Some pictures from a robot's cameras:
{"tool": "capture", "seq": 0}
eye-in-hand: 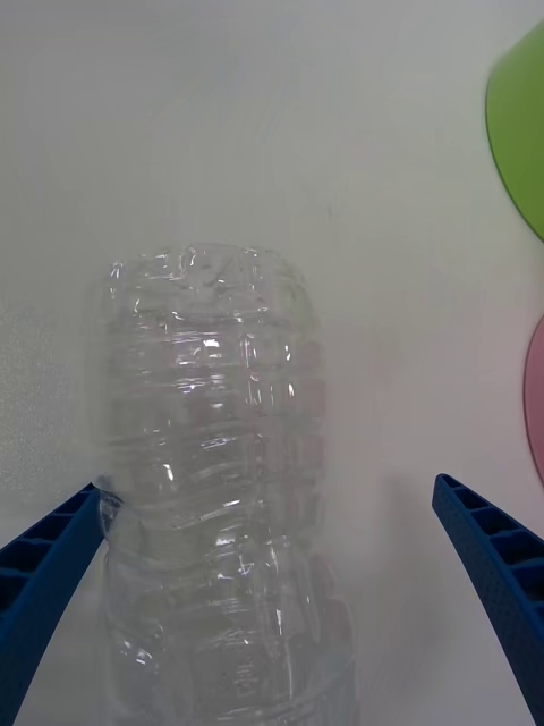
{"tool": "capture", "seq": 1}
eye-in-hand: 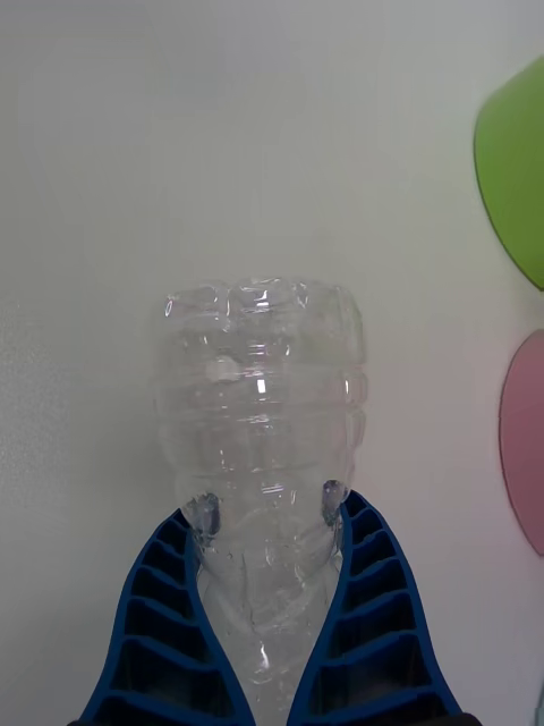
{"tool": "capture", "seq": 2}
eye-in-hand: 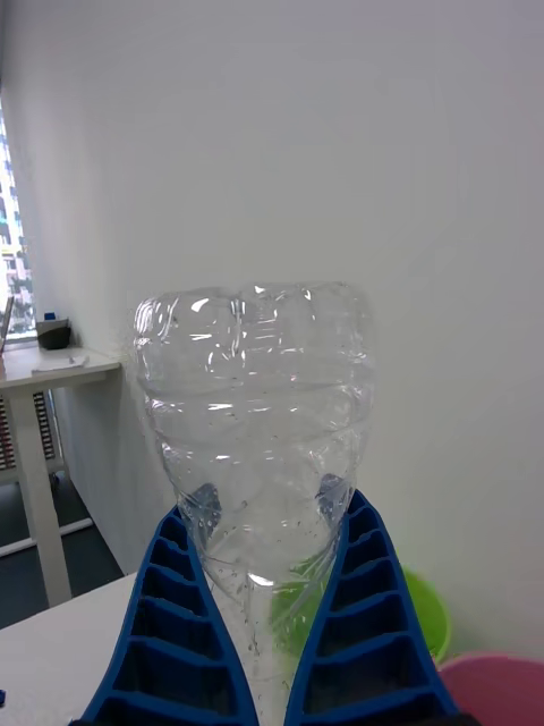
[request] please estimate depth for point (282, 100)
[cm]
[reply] About 60.4 cm.
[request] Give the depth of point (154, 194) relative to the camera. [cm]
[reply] It's roughly 101.4 cm from the lens.
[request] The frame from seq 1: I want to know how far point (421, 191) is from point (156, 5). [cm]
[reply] Looks like 14.8 cm.
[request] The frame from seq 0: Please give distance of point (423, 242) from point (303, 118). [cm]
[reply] My estimate is 8.0 cm.
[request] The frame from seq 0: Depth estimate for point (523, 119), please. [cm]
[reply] I'd say 23.4 cm.
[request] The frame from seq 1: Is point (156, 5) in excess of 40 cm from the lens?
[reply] No.
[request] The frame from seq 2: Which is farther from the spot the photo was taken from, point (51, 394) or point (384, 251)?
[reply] That's point (51, 394).
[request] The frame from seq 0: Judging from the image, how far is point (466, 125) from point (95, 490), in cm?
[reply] I'd say 26.0 cm.
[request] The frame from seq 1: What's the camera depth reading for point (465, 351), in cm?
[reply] It's roughly 23.1 cm from the lens.
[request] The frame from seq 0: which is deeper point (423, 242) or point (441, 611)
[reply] Probably point (423, 242).
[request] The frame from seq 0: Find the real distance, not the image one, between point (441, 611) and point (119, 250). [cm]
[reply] ~19.1 cm
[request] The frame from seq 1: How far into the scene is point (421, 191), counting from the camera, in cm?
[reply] Roughly 23.5 cm from the viewpoint.
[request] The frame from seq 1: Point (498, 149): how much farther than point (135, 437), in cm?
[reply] Estimated 9.8 cm.
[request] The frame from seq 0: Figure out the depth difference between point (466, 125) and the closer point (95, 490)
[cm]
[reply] Close to 11.0 cm.
